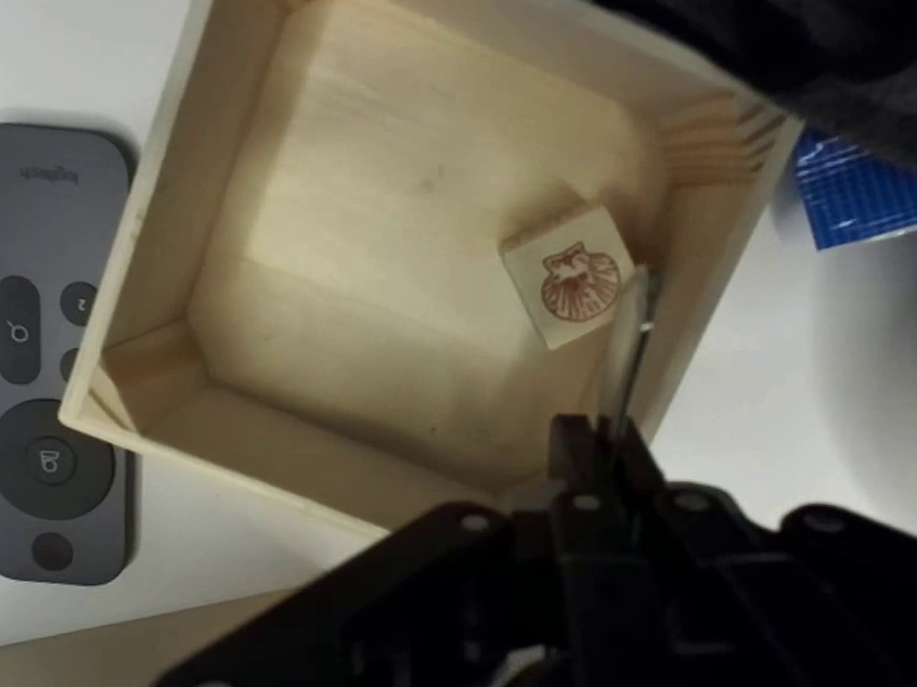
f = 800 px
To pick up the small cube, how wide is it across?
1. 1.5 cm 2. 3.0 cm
2. 3.0 cm

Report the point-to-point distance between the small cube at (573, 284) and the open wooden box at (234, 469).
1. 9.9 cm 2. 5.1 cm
1. 9.9 cm

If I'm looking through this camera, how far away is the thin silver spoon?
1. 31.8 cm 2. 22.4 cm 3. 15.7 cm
3. 15.7 cm

